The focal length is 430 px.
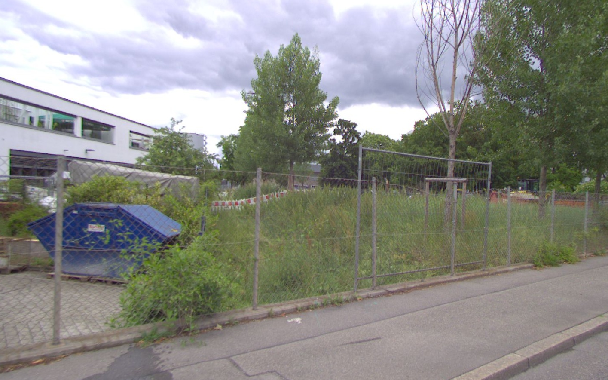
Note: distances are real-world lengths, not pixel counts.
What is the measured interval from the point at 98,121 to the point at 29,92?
750cm

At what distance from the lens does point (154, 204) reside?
15851 mm

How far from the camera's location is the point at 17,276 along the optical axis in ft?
39.6

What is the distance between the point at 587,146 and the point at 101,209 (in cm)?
1424

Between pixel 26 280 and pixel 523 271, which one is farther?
pixel 26 280

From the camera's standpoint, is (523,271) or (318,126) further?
(318,126)

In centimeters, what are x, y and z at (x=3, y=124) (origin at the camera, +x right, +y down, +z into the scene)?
(-1652, -348, 2365)

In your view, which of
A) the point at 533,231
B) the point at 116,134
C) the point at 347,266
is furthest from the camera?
the point at 116,134

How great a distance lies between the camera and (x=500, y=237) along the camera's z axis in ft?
29.8

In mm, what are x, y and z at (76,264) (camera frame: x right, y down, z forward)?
(-6640, 2077, 12447)

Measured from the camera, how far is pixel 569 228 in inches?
442

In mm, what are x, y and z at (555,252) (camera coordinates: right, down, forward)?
(5658, 1370, 9523)

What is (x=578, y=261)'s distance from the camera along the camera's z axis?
31.8 ft

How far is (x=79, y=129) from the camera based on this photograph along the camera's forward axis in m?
35.4

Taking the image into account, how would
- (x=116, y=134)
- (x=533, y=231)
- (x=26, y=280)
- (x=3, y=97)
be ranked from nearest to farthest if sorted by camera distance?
(x=533, y=231) < (x=26, y=280) < (x=3, y=97) < (x=116, y=134)

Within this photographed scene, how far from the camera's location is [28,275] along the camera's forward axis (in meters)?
12.3

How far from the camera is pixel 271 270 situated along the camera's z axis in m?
11.0

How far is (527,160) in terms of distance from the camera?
1289 cm

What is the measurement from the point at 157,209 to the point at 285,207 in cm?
624

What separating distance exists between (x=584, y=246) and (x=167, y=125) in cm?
2088

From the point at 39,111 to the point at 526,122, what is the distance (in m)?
32.7

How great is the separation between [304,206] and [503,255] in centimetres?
848

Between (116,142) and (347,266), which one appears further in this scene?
(116,142)
